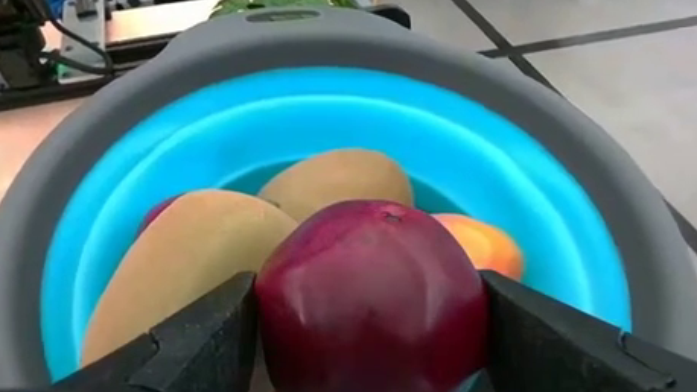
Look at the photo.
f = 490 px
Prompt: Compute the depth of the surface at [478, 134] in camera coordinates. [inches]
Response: 8.2

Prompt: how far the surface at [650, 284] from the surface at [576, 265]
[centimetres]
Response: 2.7

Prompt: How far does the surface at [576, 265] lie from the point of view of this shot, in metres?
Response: 0.167

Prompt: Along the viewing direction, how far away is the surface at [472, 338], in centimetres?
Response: 9.2

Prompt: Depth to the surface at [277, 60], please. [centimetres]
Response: 21.3

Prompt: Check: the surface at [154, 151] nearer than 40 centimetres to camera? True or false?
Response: True

